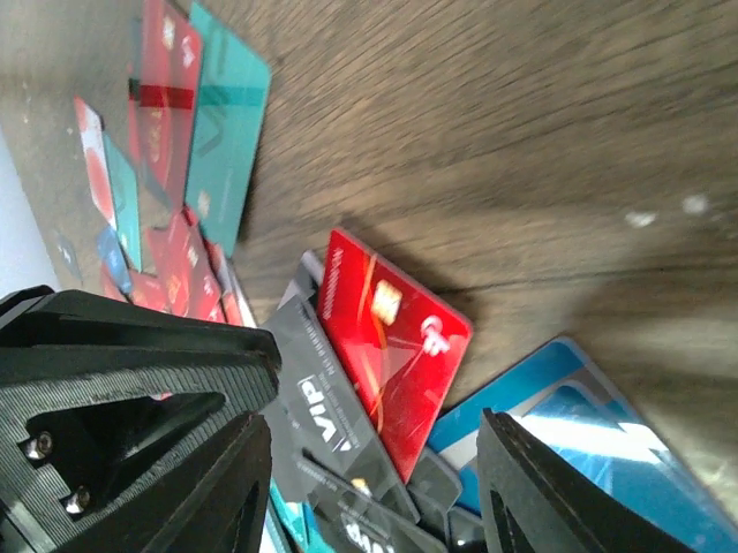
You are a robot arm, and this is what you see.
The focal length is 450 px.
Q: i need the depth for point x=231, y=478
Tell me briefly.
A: The depth is 7.5 centimetres.
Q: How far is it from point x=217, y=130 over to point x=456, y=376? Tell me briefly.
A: My estimate is 13.1 centimetres.
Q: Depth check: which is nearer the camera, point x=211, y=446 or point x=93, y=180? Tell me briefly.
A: It looks like point x=211, y=446 is nearer.
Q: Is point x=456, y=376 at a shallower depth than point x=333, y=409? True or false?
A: true
